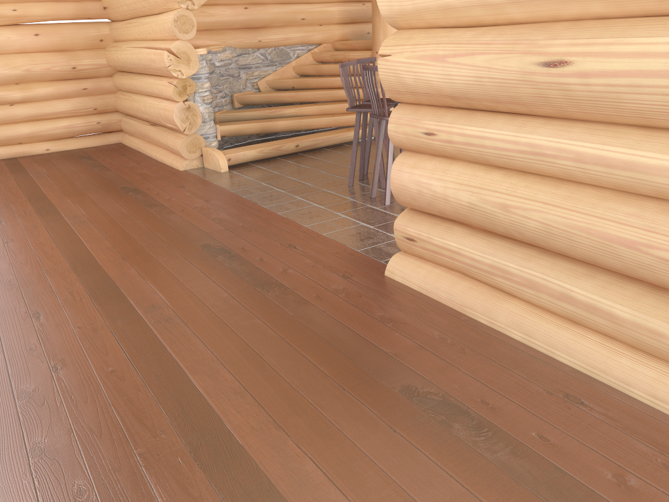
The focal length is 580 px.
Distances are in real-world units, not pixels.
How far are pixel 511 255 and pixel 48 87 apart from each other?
8.63 metres

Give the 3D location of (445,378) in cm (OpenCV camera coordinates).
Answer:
(55, 63, 289)

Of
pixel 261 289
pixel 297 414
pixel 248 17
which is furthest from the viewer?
pixel 248 17

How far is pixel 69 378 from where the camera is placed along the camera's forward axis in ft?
10.1

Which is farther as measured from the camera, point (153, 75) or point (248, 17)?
point (248, 17)

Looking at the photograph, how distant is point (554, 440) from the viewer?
2.43m

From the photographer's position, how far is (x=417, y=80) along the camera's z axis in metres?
3.46

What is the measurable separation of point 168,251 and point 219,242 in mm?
429

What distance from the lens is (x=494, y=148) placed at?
3.13m

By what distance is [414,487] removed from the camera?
2.22 metres

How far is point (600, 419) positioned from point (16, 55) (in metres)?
9.60

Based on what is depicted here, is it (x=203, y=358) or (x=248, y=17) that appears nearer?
(x=203, y=358)

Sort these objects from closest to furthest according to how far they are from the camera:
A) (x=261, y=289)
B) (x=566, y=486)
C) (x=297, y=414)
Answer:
(x=566, y=486)
(x=297, y=414)
(x=261, y=289)

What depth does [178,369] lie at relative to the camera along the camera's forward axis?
10.2 ft

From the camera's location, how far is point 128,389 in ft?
9.69

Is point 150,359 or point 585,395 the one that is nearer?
point 585,395

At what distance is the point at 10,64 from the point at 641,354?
9491 mm

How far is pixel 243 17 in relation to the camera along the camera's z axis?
28.8 feet

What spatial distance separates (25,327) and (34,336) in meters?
0.17

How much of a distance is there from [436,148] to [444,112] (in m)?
0.22

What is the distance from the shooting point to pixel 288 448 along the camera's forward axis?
247 centimetres

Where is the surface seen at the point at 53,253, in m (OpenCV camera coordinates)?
(-2.40, 0.02, 4.94)

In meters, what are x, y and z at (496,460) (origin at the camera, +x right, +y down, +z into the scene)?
(0.65, 0.84, 2.34)
